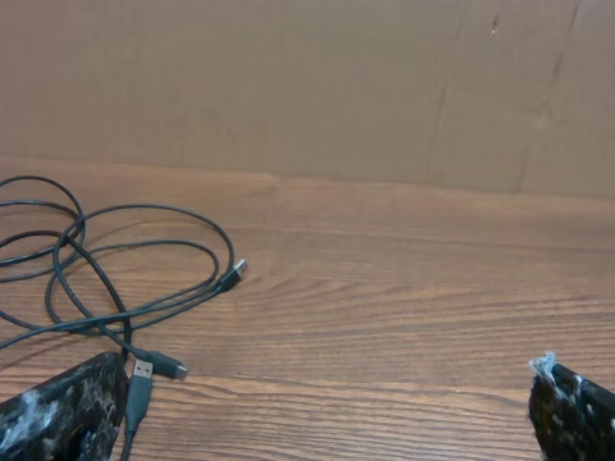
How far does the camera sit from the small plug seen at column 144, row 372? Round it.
~29 cm
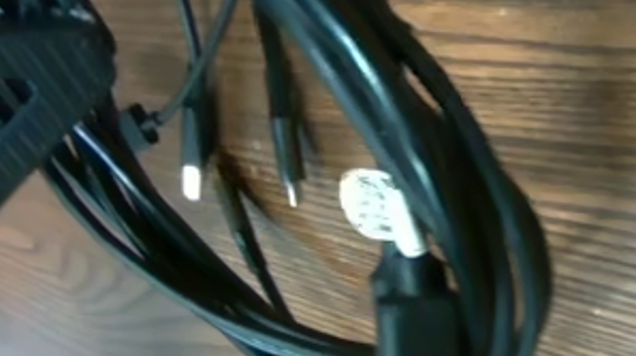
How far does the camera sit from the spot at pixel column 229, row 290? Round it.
~15 cm
